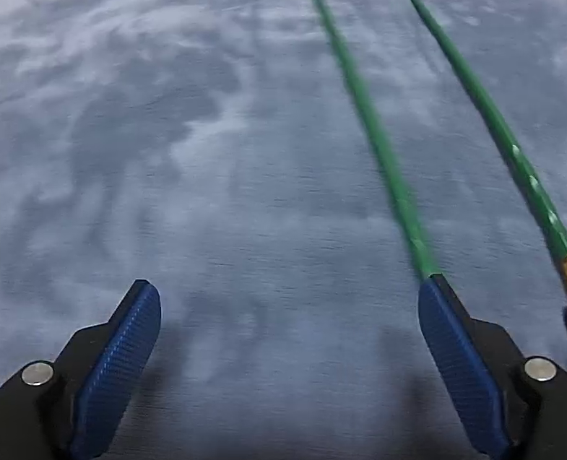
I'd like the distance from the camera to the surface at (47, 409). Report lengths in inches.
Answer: 2.9 inches
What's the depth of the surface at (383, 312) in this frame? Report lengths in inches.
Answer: 6.2 inches
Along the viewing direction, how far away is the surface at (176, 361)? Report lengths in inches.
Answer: 5.6 inches
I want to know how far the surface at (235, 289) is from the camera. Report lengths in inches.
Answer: 6.2 inches
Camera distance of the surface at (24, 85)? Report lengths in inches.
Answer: 7.4 inches
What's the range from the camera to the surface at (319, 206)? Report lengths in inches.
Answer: 6.9 inches
